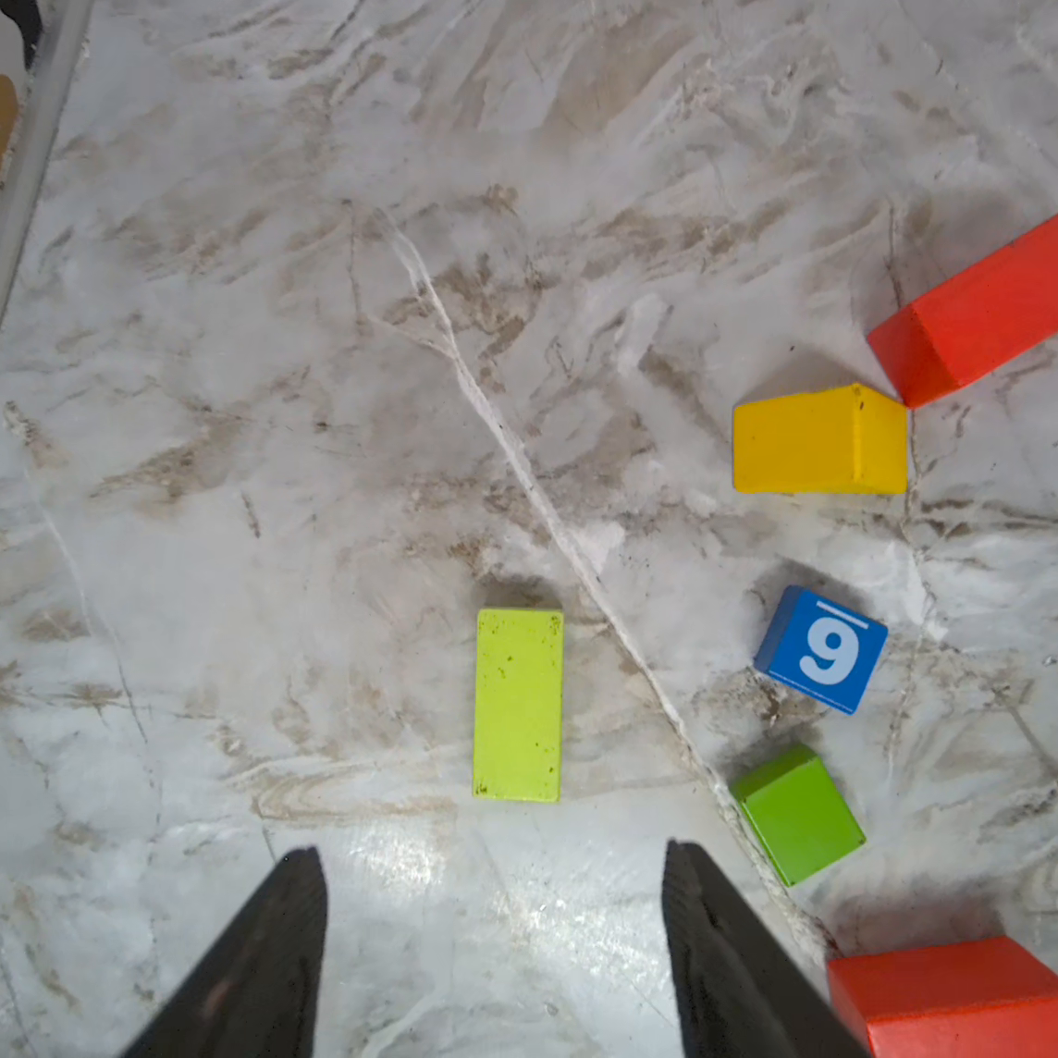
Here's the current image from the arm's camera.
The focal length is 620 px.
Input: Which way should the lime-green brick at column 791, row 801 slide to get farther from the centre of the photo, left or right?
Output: Right
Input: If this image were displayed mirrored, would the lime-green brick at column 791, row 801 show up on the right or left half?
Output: Left
